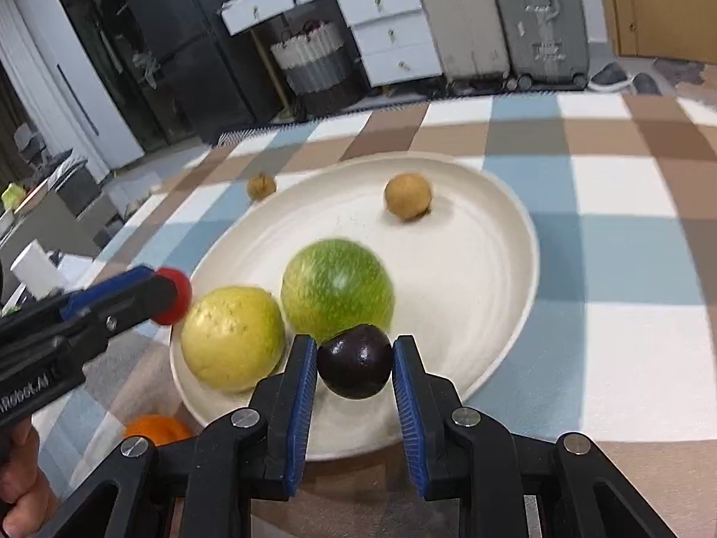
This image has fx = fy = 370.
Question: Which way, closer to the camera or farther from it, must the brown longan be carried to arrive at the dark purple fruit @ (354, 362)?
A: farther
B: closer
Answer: B: closer

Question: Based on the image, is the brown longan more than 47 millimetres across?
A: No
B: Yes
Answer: A: No

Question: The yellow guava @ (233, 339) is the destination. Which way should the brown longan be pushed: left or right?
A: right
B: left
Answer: B: left

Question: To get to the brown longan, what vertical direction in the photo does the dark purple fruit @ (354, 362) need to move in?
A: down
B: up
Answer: B: up

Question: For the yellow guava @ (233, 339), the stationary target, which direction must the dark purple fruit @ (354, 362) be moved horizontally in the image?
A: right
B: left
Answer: B: left

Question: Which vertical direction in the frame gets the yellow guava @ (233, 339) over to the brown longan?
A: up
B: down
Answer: A: up

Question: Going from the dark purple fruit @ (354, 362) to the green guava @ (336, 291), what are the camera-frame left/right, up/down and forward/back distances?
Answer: 7 millimetres left, 20 millimetres up, 28 millimetres forward

